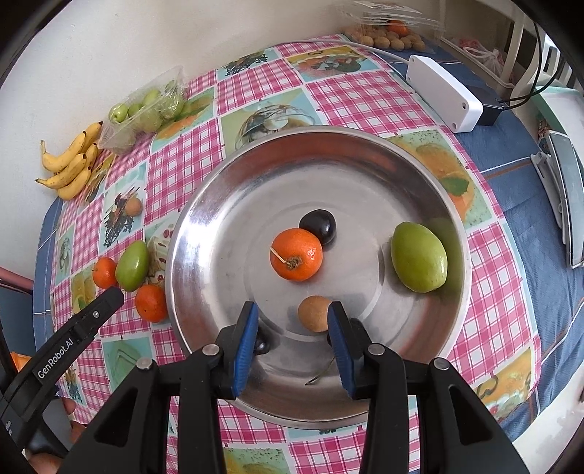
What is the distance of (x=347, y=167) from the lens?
18.4 centimetres

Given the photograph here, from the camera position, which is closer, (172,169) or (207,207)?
(207,207)

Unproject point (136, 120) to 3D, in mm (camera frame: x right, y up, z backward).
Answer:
(-244, 206, -244)

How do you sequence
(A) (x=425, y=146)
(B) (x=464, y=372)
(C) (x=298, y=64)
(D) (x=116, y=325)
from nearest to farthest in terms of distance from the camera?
1. (B) (x=464, y=372)
2. (A) (x=425, y=146)
3. (D) (x=116, y=325)
4. (C) (x=298, y=64)

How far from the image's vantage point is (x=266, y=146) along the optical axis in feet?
0.597

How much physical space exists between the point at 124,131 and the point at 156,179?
0.437ft

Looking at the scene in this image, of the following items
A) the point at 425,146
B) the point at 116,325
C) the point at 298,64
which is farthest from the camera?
the point at 298,64

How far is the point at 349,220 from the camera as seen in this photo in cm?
18.0

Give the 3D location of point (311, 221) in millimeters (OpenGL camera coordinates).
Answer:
(15, 22, -164)

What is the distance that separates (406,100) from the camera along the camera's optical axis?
0.661 feet

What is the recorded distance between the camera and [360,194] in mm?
182

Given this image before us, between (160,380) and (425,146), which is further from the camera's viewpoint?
(425,146)

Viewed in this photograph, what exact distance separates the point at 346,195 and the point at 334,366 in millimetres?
140

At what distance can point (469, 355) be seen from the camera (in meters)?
0.124

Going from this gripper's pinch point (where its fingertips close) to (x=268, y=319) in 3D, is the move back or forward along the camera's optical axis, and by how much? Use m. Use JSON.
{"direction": "forward", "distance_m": 0.044}

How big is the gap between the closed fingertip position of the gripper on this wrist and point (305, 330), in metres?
0.044

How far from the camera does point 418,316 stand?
0.467ft

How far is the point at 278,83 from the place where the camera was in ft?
0.816

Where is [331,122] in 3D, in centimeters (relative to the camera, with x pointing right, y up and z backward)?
(4.4, 14.0, -21.3)

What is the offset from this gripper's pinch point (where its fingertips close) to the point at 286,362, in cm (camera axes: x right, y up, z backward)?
(-0.5, -5.1, -3.0)

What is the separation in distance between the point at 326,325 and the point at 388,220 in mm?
97

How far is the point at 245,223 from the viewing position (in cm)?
20.0

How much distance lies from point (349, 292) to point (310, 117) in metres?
0.192

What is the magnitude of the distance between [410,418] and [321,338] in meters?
0.105

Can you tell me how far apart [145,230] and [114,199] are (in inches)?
5.05

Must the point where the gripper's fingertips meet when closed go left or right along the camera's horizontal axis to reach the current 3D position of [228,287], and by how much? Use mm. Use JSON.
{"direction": "left", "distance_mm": 56}
